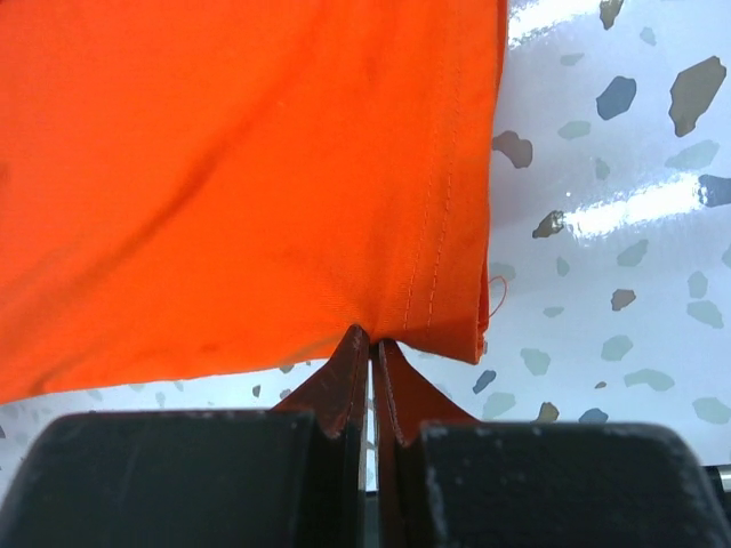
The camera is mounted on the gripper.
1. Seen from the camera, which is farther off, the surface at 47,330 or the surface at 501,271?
the surface at 47,330
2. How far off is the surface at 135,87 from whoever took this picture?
21.3 cm
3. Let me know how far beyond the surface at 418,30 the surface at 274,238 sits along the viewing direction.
4.3 cm
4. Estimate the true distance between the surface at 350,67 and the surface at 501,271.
10.9 cm
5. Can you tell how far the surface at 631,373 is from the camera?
20.1 cm
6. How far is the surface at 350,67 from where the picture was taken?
18.2 cm
